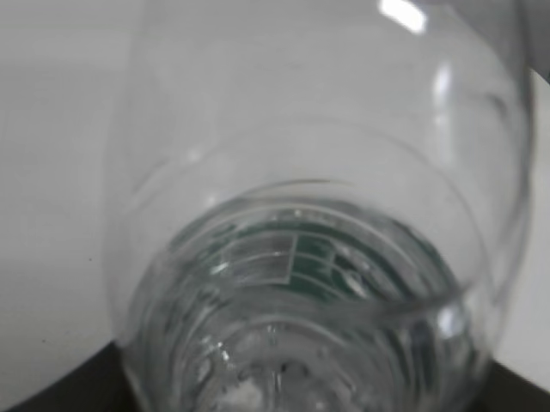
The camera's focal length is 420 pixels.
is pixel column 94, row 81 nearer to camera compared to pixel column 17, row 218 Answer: no
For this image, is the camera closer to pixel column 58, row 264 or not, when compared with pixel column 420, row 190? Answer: yes
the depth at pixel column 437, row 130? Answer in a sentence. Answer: It's 310 mm away.
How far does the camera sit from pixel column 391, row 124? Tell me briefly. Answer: Close to 310 mm.
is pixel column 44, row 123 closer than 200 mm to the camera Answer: no
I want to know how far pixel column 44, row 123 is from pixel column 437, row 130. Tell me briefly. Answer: 276 mm
